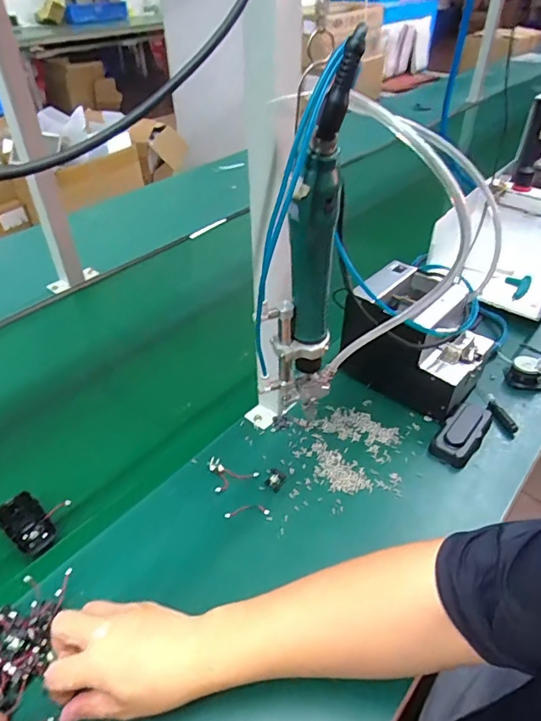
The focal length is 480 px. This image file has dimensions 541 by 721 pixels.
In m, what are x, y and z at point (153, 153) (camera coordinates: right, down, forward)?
(-0.475, -0.839, 1.951)

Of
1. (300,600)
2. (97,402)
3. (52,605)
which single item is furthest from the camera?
(97,402)

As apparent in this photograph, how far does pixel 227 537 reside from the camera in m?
0.552

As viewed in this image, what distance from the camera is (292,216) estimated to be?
374mm

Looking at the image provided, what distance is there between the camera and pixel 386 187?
110.9 centimetres

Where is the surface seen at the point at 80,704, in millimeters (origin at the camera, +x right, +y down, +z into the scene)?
(-161, 291, 409)

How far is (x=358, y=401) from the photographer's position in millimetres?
713

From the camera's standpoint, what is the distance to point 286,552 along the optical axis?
1.762 feet

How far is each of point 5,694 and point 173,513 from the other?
8.59 inches

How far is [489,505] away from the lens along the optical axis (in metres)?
0.589

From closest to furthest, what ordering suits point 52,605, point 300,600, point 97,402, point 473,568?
point 473,568 → point 300,600 → point 52,605 → point 97,402

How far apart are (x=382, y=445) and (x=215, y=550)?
0.259m

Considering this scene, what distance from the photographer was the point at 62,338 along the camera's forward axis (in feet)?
3.230

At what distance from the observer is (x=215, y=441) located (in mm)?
654

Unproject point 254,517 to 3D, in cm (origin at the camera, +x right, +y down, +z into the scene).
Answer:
(-1.8, 18.5, 56.8)

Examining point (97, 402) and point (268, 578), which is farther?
point (97, 402)

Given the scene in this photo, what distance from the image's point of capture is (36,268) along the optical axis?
1219 millimetres

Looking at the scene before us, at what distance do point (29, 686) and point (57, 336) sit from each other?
670 mm

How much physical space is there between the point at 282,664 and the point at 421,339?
40.3cm

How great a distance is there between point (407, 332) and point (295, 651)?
37.3cm

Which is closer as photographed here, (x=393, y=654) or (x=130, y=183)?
(x=393, y=654)

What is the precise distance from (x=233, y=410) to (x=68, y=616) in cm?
33.9

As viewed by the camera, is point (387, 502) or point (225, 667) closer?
point (225, 667)
